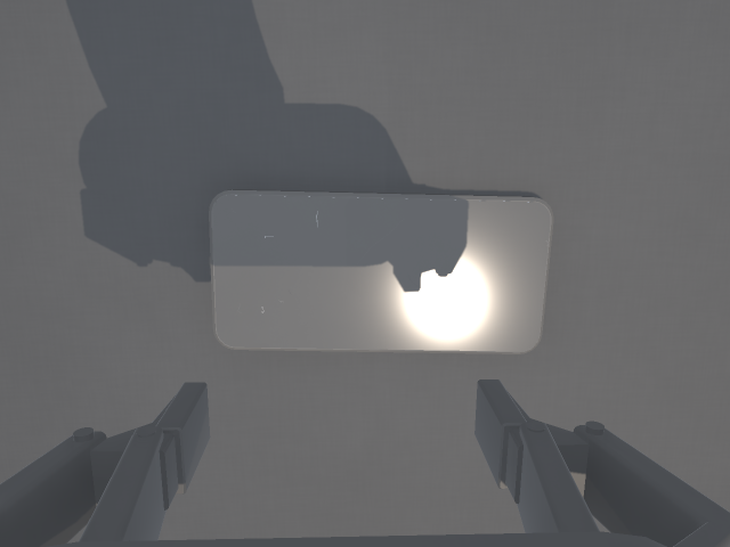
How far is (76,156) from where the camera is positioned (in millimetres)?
248

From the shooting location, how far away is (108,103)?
243 millimetres

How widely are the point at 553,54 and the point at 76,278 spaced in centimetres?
23.2

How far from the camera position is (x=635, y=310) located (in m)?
0.270

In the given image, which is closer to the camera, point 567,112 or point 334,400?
point 567,112

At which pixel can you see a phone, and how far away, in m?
[379, 271], 0.254 m

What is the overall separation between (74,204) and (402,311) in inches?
6.00

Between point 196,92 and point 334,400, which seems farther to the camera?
point 334,400

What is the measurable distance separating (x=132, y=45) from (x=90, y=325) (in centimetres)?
12.6

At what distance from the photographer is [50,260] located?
0.258 metres

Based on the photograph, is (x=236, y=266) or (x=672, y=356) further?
(x=672, y=356)

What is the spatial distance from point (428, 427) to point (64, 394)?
0.575ft

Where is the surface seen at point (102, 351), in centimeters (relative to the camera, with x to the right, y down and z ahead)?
(-12.3, 3.7, 26.8)

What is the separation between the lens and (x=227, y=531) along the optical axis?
292mm

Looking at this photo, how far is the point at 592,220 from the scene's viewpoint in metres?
0.260

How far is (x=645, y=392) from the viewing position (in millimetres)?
280

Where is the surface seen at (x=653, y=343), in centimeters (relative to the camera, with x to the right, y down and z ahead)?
(13.8, 3.4, 27.4)

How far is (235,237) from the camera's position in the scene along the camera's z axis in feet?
0.818
